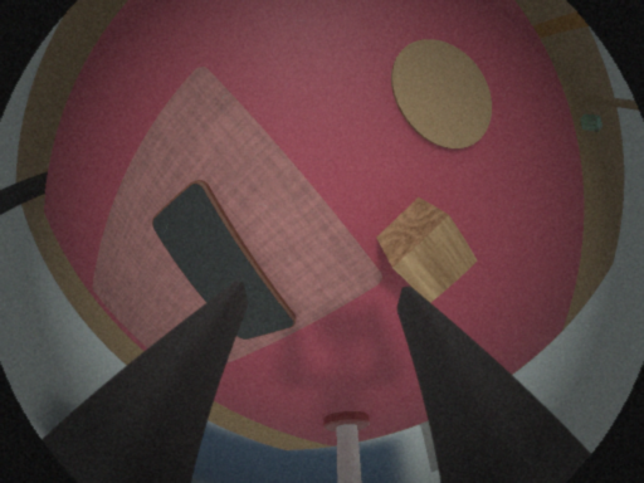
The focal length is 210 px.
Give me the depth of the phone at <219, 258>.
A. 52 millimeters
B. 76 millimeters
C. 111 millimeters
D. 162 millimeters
D
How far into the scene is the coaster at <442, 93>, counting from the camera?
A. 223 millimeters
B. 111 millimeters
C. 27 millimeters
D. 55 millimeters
B
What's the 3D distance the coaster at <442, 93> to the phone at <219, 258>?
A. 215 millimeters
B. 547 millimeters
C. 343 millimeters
A
